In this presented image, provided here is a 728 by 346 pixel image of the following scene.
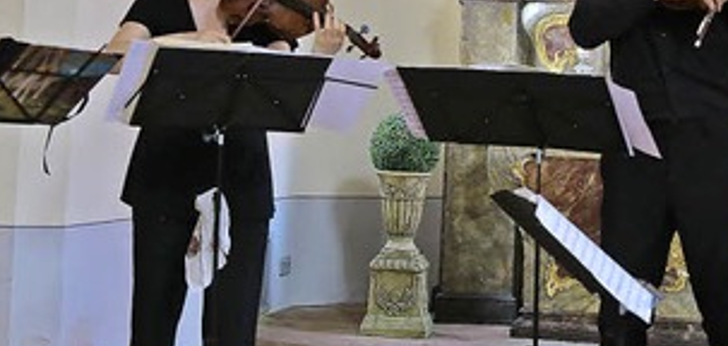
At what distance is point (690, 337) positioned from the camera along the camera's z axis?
23.9 feet

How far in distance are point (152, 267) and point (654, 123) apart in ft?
4.27

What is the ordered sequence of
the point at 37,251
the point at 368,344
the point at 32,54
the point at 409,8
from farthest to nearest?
the point at 409,8 → the point at 368,344 → the point at 37,251 → the point at 32,54

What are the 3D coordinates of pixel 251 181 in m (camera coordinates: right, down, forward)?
(-0.28, 0.02, 4.18)

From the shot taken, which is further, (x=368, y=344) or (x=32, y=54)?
(x=368, y=344)

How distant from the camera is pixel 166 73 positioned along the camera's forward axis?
143 inches

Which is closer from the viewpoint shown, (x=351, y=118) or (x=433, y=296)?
(x=351, y=118)

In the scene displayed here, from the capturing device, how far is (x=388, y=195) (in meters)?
7.66

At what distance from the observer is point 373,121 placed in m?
8.65

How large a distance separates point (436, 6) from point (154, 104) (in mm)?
5256

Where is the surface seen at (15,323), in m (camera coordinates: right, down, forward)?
(-1.18, 0.51, 5.67)

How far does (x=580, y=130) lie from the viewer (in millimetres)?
3661

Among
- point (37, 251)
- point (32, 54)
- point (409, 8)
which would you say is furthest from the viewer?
point (409, 8)

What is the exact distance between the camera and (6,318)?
5.64 metres

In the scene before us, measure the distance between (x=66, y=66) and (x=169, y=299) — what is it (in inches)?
30.1

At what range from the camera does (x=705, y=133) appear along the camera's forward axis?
4.07 meters

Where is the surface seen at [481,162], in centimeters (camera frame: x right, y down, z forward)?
(57, -5, 799)

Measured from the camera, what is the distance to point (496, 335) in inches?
299

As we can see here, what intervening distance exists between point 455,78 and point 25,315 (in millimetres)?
2535

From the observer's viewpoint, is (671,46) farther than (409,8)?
No

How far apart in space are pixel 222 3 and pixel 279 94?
21.6 inches

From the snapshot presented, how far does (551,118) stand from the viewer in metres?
3.65

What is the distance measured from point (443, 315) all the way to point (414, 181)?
2.57ft
